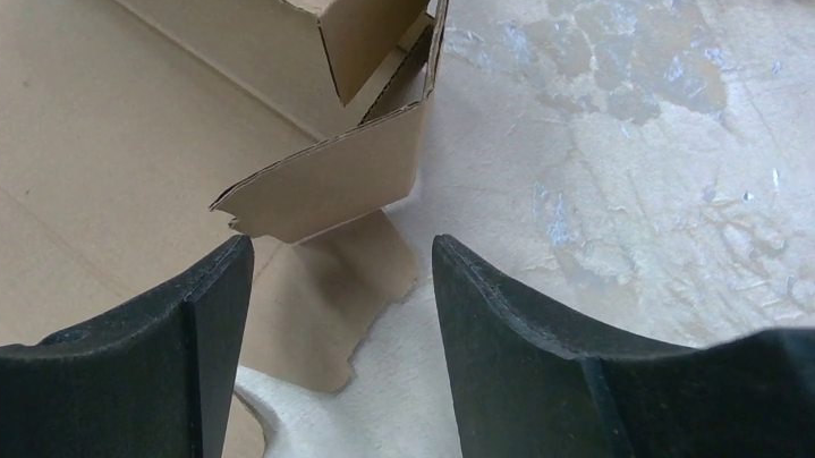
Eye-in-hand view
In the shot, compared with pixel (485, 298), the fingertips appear higher.
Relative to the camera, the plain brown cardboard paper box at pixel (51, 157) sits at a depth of 199 mm.
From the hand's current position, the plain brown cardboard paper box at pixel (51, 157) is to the left.
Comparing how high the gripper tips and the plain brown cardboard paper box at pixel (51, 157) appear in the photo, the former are lower.
